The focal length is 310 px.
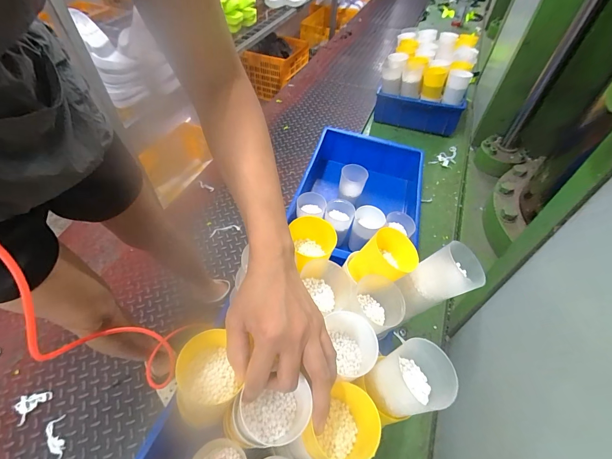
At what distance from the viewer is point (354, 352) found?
1.105 ft

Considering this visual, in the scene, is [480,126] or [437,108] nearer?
[480,126]

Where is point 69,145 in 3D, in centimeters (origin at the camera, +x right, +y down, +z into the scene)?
(-32.7, -11.6, 42.7)

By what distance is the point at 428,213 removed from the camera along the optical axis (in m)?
0.81

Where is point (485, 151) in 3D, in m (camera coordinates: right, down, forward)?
(0.496, -0.214, 0.850)

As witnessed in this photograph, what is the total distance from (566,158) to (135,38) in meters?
1.42

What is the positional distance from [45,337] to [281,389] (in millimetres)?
1075

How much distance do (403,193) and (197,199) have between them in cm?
95.4

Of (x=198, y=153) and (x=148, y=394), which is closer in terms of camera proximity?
(x=148, y=394)

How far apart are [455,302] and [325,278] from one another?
13.21 inches

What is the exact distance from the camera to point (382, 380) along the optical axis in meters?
0.30

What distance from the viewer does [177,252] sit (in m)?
1.18

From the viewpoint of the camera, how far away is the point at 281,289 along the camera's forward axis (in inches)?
11.09

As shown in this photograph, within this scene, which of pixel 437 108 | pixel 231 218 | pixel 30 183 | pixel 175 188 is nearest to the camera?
pixel 30 183

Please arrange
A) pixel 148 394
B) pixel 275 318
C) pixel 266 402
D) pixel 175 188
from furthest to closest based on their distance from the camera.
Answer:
pixel 175 188, pixel 148 394, pixel 266 402, pixel 275 318

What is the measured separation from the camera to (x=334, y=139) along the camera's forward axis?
2.804 feet

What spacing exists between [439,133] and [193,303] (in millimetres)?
1004

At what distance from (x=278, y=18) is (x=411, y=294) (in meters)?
2.47

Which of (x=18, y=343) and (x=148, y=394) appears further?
(x=18, y=343)

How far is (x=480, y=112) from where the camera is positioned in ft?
3.60

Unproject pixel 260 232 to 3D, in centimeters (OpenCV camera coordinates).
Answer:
(-4.4, 0.3, 30.4)

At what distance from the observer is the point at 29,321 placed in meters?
0.40

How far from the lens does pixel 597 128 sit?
1.759 ft
